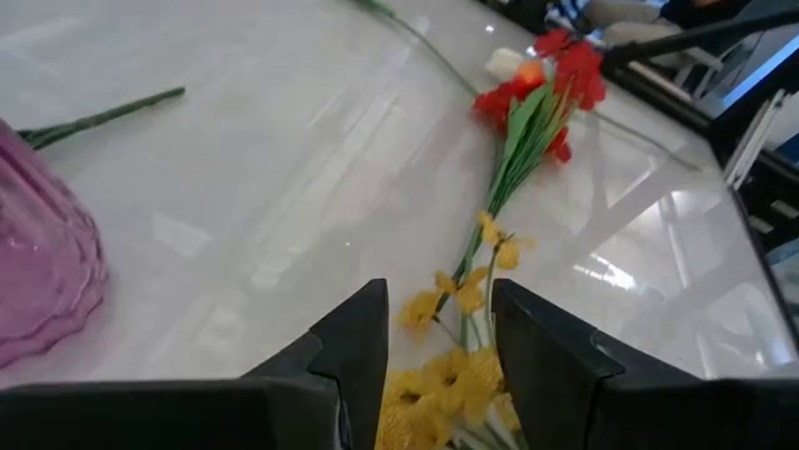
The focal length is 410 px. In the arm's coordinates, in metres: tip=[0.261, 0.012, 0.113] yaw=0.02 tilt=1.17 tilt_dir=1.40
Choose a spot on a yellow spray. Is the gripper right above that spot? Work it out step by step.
Yellow spray: pixel (440, 376)
Going straight down, the gripper lands at: (326, 430)
Gap right in the image ≈ 0.055 m
Gap up in the image ≈ 0.032 m
Image right, in the arm's axes = (cos(yaw), sin(yaw)) = (cos(0.02), sin(0.02)) = (1.000, 0.020)
Image up, in the arm's axes = (-sin(yaw), cos(yaw)) = (-0.020, 1.000)
Move = gap right × image right + gap up × image up = 0.055 × (1.000, 0.020) + 0.032 × (-0.020, 1.000) = (0.054, 0.033) m
New position = tip + move = (0.261, 0.012) + (0.054, 0.033) = (0.315, 0.045) m
Length of the move = √(0.054² + 0.033²) = 0.063 m
Lined up (within 0.02 m)? 0.063 ≥ 0.02, so no
